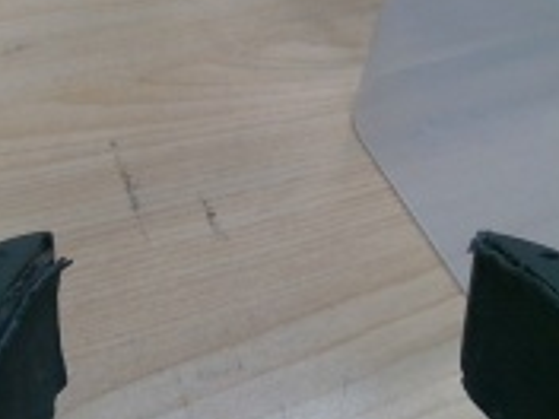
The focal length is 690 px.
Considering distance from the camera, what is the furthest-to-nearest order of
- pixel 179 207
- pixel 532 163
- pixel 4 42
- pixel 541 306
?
pixel 4 42 → pixel 179 207 → pixel 532 163 → pixel 541 306

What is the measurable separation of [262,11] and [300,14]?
2.2 centimetres

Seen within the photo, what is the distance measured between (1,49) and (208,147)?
4.06 inches

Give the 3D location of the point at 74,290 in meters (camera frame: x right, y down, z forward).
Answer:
(-0.066, 0.026, 0.214)

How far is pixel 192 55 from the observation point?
334 millimetres

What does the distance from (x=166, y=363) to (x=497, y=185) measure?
0.119 meters

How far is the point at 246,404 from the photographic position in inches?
8.00

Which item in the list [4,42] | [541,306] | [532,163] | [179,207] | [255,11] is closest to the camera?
[541,306]

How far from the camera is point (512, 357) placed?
0.097 m

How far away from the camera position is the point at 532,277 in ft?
0.309

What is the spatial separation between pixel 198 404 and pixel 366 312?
7.4cm

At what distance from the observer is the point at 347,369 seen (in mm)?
225

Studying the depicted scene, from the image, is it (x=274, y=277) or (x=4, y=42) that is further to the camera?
(x=4, y=42)

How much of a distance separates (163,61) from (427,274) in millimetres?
154

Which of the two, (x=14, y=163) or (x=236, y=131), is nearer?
(x=14, y=163)

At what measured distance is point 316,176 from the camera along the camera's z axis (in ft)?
0.965

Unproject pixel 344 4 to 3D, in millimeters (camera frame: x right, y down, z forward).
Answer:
(36, -118, 411)

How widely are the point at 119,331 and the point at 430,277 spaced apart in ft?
0.404

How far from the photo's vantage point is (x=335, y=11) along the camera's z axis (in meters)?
0.405

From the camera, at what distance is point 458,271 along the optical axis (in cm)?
25.3

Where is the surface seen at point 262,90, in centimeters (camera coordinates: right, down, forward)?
(-0.9, -5.6, 32.8)

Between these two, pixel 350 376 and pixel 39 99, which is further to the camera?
pixel 39 99

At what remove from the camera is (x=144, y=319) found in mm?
215
